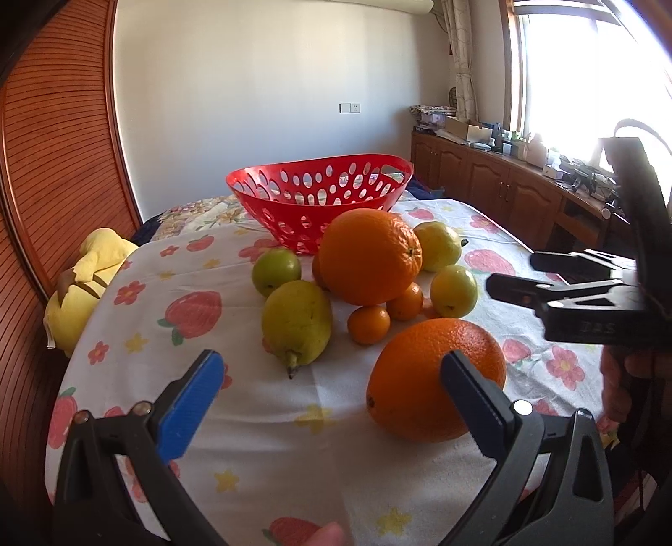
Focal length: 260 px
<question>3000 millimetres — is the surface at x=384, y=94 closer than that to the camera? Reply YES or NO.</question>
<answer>YES</answer>
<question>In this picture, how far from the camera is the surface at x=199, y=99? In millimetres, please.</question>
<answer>1434</answer>
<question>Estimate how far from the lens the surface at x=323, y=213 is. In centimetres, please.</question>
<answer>24.5</answer>
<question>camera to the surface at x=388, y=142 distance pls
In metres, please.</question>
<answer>2.043</answer>
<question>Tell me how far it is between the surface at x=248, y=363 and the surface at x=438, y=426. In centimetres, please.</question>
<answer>15.9</answer>
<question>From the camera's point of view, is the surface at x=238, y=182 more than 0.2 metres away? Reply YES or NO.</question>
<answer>YES</answer>
